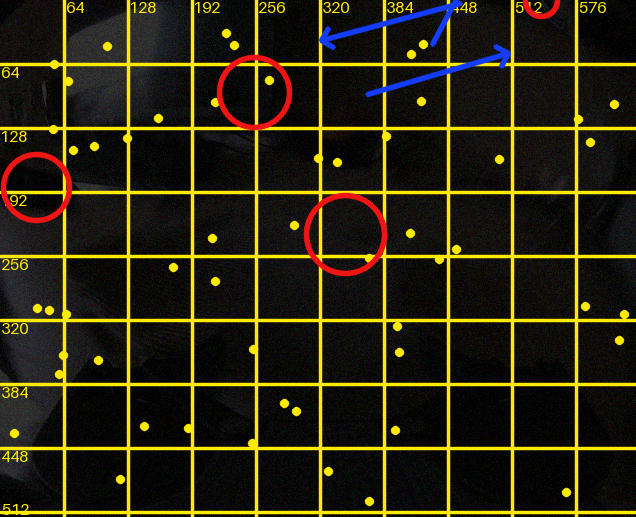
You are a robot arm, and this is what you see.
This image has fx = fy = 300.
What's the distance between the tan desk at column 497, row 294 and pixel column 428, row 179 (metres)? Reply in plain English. It comes to 0.226 meters.
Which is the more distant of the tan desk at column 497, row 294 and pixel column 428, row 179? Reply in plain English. It would be pixel column 428, row 179.
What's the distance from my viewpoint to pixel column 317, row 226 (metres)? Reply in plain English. Roughly 0.264 meters from the viewpoint.
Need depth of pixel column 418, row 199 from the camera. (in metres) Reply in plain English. The depth is 0.381 meters.
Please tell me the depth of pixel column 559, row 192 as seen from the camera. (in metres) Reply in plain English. Looks like 0.326 meters.
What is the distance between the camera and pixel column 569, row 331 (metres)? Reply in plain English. The camera is 0.225 meters from pixel column 569, row 331.
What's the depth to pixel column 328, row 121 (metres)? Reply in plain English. Maybe 0.425 meters.
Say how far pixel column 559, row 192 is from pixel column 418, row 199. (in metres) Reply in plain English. 0.229 meters or so.
